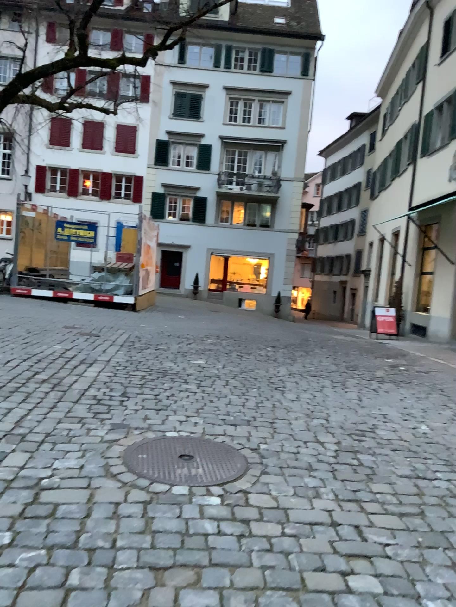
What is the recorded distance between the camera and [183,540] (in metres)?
2.22

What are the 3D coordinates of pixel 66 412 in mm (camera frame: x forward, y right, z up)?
(3816, -1218, -879)

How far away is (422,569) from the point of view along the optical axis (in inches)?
86.7

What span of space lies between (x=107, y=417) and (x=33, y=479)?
1.10 meters

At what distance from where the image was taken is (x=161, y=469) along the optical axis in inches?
115

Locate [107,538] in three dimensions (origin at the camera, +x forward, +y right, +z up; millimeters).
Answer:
(2193, -524, -1054)

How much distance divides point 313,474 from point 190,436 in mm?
918

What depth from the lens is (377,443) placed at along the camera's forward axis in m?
3.77

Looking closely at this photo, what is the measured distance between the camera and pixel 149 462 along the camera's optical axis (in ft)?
9.84

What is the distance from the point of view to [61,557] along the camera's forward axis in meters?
2.05

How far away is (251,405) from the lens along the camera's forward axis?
4516 millimetres

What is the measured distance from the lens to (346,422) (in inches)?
167

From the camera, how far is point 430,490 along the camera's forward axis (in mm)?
3006

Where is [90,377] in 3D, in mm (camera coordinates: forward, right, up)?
(4891, -1331, -781)

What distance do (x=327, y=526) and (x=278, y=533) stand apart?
0.91 feet
